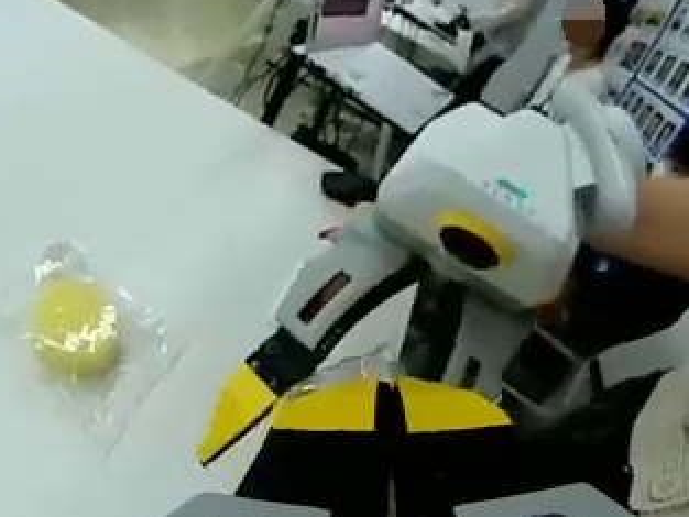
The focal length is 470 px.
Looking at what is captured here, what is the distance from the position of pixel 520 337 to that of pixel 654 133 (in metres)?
2.742

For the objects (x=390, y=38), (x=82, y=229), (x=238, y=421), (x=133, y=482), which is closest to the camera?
(x=238, y=421)

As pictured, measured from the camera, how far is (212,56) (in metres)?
2.660

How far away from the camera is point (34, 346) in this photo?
1.079 ft

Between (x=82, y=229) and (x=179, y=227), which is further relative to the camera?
(x=179, y=227)

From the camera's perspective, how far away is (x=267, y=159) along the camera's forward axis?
0.687m

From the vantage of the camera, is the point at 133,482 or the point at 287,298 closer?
the point at 287,298

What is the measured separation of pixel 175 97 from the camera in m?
0.691

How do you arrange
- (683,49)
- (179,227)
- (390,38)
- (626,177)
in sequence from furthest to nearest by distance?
(683,49) > (390,38) > (179,227) > (626,177)

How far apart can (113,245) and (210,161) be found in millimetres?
219

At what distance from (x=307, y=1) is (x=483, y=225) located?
2.019 meters

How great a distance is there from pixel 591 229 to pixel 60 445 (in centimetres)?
36.9

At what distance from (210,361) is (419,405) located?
0.352 metres

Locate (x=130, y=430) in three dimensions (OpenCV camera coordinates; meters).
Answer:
(-0.170, 0.143, 0.329)

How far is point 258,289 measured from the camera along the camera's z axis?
501 millimetres

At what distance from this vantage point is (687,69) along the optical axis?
1.997 meters

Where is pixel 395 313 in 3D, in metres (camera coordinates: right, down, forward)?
(0.060, 0.068, 0.564)

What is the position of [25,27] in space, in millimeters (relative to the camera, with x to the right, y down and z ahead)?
(-593, -371, 620)

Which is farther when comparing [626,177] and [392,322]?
[392,322]

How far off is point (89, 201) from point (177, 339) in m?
0.194

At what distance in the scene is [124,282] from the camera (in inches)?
16.66

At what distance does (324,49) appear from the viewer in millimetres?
815

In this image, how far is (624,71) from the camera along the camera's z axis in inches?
113.26
